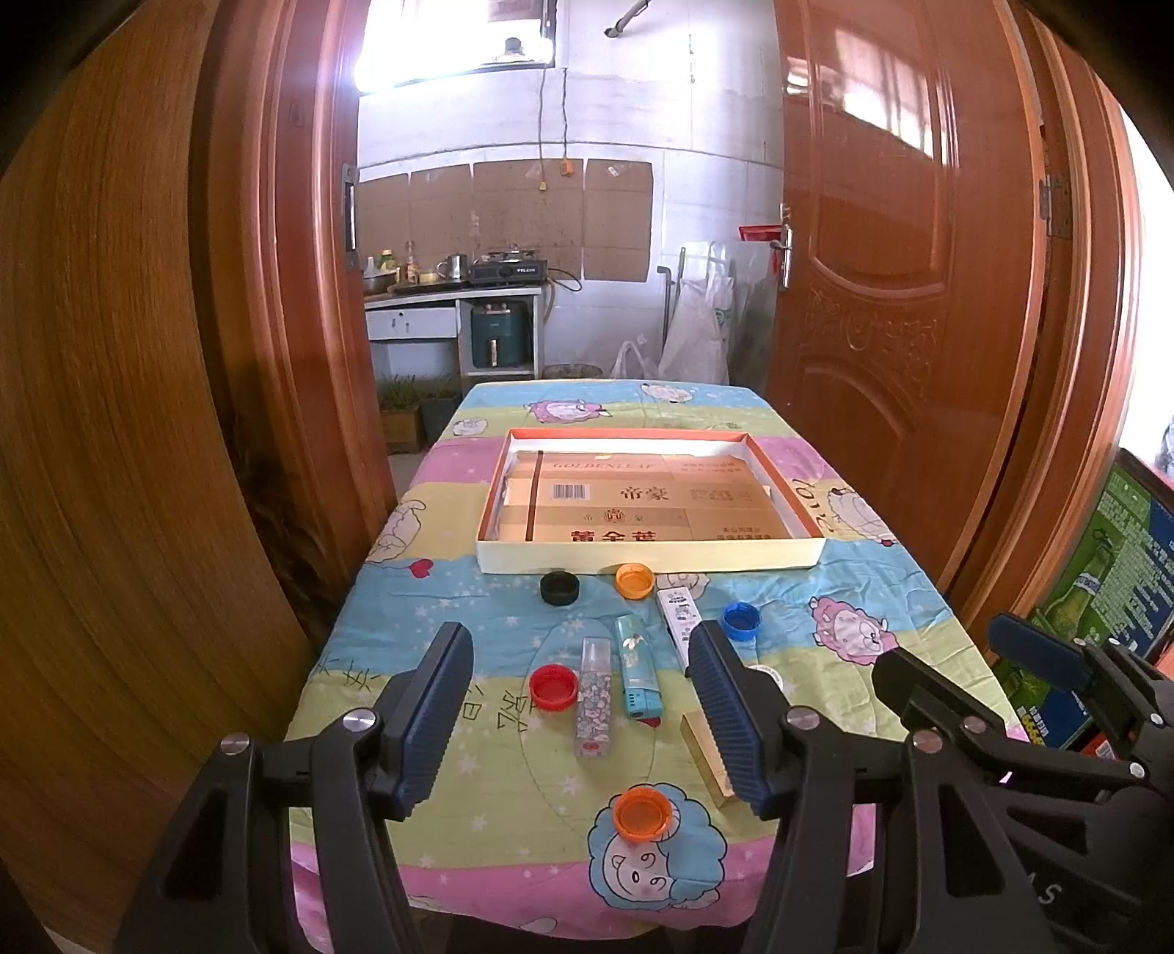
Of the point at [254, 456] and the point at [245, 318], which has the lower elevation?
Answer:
Of the point at [254, 456] and the point at [245, 318], the point at [254, 456] is lower.
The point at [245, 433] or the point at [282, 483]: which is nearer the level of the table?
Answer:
The one that's lower is the point at [282, 483].
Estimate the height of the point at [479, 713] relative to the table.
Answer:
Measured up from the table, the point at [479, 713] is at 0.0 centimetres.
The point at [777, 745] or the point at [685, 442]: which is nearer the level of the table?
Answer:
Of the point at [777, 745] and the point at [685, 442], the point at [685, 442] is lower.
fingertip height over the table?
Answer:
To bring its tips level with the table, the hand must descend 14.4 centimetres.
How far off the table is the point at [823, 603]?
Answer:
Relative to the table, the height of the point at [823, 603] is 0.0 centimetres.
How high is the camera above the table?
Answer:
The lens's height over the table is 24.5 centimetres.
